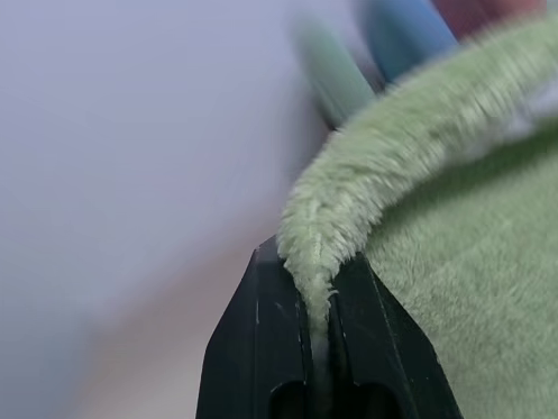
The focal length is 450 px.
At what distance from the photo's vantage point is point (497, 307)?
3.82 inches

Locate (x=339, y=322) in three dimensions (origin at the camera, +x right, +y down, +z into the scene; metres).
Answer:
(0.009, 0.017, 0.066)

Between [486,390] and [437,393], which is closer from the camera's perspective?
[437,393]

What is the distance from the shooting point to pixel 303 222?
0.08m

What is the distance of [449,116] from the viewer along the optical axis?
0.266ft

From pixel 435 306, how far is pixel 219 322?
4.8 cm

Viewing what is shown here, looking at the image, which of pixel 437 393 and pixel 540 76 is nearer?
pixel 437 393

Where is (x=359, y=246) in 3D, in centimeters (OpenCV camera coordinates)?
(1.4, 0.6, 7.8)

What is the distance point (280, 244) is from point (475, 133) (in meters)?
0.04

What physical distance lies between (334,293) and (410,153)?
0.095 ft

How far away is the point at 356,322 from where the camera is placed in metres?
0.07

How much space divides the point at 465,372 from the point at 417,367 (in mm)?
39

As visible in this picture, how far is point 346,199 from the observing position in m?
0.08

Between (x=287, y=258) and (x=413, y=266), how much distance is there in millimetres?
32

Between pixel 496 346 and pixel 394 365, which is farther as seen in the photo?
pixel 496 346

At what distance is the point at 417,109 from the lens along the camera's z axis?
8.2 cm

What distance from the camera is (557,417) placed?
9.8cm

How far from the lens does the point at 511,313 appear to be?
98mm

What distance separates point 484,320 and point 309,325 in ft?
0.16

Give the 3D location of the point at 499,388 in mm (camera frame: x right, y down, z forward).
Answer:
(47, 39, 97)

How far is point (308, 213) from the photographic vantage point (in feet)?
0.26
